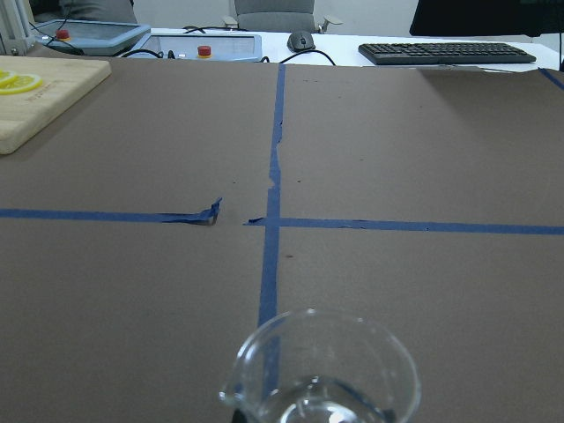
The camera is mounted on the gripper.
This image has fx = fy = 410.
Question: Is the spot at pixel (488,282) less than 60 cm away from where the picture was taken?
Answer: yes

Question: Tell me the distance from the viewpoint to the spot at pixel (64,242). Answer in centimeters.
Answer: roughly 27.2 cm

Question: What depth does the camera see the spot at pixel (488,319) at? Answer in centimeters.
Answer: roughly 23.3 cm

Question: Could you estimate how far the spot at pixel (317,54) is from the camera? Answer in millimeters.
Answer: roughly 1065 mm

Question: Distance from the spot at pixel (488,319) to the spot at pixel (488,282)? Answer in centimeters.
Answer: roughly 3.2 cm

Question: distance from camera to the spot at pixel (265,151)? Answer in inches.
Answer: roughly 15.4 in

